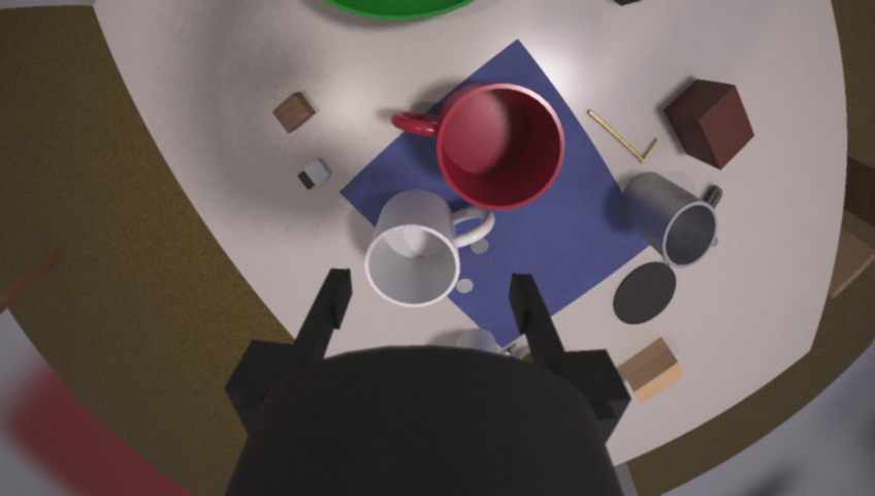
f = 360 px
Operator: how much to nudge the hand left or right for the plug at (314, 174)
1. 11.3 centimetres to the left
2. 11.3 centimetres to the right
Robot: 1
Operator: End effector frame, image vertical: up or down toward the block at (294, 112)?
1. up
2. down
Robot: 1
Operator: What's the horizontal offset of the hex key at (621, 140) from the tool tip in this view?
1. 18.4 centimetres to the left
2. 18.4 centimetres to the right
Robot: 2
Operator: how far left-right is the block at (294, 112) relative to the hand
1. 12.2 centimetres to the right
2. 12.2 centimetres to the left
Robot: 2
